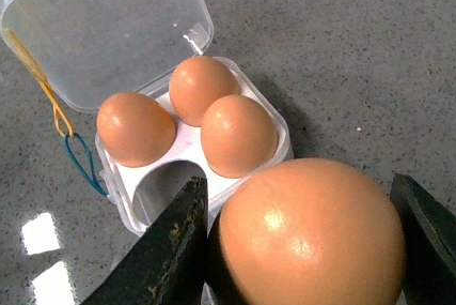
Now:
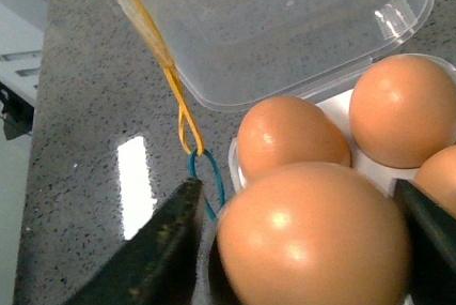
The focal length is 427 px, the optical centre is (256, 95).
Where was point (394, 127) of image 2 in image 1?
[191, 98]
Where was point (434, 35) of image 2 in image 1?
[240, 49]
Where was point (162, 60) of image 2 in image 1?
[37, 75]
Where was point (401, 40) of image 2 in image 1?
[201, 51]
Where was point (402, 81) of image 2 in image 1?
[192, 70]
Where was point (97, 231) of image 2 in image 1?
[4, 227]
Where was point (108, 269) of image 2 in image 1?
on the gripper
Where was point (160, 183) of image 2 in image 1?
[53, 182]
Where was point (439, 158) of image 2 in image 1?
[210, 107]
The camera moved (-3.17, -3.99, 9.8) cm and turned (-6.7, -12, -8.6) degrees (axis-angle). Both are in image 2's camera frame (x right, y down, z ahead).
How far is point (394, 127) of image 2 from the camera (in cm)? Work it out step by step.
In image 1: (191, 98)
Lens distortion: small
Corrected for the turn = (191, 98) rotated by (6.7, 12, 8.6) degrees = (285, 45)
Parallax in x = 285 - 394 = -109 px
Pixels from centre = 285 - 256 = 29 px
Depth = (focal length * move right - pixels from centre * move ahead) / parallax = (427 * (-3.17) - 29 * 9.8) / (-109) = (-1353.59 - 284.2) / (-109) = -1637.79 / (-109) = 15.0 cm
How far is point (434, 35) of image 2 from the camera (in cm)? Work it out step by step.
In image 1: (240, 49)
Lens distortion: small
Corrected for the turn = (240, 49) rotated by (6.7, 12, 8.6) degrees = (342, 1)
Parallax in x = 342 - 434 = -92 px
Pixels from centre = 342 - 256 = 86 px
Depth = (focal length * move right - pixels from centre * move ahead) / parallax = (427 * (-3.17) - 86 * 9.8) / (-92) = (-1353.59 - 842.8) / (-92) = -2196.39 / (-92) = 23.9 cm
